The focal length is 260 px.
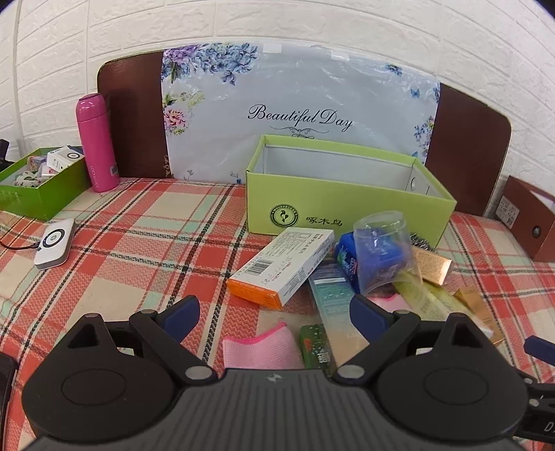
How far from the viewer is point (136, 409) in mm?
41

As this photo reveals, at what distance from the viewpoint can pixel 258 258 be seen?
0.277 metres

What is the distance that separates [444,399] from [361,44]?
47.3 cm

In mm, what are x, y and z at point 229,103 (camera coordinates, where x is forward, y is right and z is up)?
(390, -74, 221)

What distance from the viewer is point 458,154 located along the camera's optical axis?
1.290 ft

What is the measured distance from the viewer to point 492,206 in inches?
18.00

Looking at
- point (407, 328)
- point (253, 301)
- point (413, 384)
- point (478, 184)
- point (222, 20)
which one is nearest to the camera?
point (413, 384)

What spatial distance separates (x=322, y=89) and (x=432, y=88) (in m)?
0.201

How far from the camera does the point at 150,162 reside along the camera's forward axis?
0.467m

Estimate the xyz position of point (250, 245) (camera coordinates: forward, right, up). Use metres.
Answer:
(0.328, -0.030, -0.013)

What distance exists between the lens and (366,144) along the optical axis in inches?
16.23

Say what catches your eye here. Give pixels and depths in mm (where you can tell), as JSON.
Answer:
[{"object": "open lime-green cardboard box", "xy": [347, 212], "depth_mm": 310}, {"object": "pink cloth", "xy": [262, 349], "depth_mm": 220}, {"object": "clear plastic cup", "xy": [383, 250]}, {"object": "red plaid table", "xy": [139, 243], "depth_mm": 315}, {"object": "blue packet", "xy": [347, 258], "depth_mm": 268}, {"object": "pink flask", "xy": [95, 142], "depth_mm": 380}]

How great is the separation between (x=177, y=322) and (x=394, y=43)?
0.494 metres

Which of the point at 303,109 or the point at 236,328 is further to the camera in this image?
the point at 303,109

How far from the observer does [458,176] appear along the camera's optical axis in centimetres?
41.8

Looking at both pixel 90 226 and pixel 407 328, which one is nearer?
pixel 407 328

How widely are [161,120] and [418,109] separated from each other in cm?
46.4

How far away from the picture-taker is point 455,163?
40.5 centimetres
